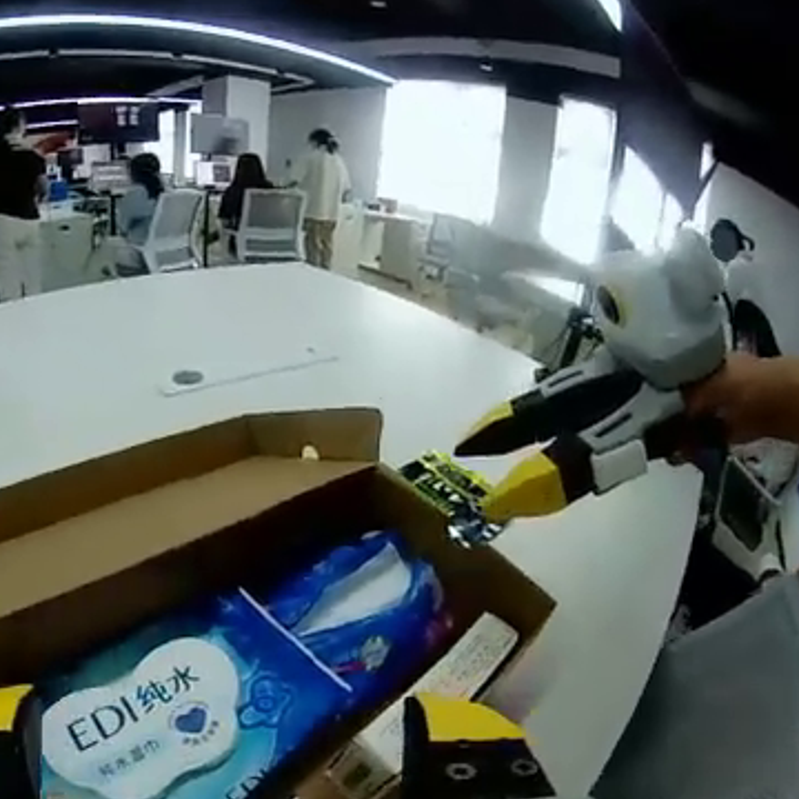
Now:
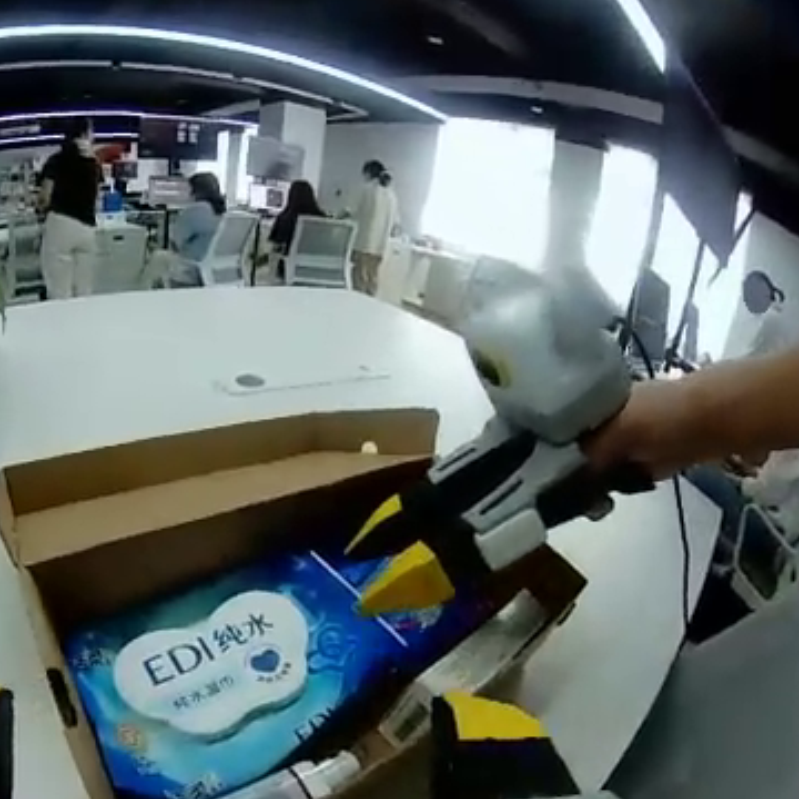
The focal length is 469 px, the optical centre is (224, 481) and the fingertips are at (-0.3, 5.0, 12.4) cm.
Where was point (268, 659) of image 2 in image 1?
[194, 718]
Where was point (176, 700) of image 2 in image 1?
[101, 767]
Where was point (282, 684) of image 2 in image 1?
[210, 746]
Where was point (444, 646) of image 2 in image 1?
[395, 688]
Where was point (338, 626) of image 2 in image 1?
[272, 675]
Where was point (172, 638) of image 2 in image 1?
[94, 698]
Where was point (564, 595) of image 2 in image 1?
[534, 618]
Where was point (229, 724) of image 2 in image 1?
[158, 790]
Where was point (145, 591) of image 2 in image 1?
[67, 646]
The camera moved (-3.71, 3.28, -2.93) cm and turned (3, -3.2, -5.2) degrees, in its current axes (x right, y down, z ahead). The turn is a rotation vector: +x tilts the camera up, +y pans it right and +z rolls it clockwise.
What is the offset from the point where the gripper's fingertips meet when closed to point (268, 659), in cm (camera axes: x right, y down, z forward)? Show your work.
Same point in image 1: (194, 718)
Lens distortion: too large to triangulate
Depth ≈ 23.6 cm
Right of the camera ≈ 2.3 cm
Down from the camera ≈ 9.5 cm
Offset = (right, down, depth) − fingertips = (2.3, 9.5, 23.6) − (-0.3, 5.0, 12.4) = (2.6, 4.5, 11.2) cm
Would closing now pinch that exact spot? no
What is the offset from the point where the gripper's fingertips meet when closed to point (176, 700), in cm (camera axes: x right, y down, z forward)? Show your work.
Same point in image 1: (101, 767)
Lens distortion: too large to triangulate
Depth ≈ 21.5 cm
Right of the camera ≈ -2.4 cm
Down from the camera ≈ 10.9 cm
Offset = (right, down, depth) − fingertips = (-2.4, 10.9, 21.5) − (-0.3, 5.0, 12.4) = (-2.1, 5.9, 9.1) cm
Would closing now pinch that exact spot? no
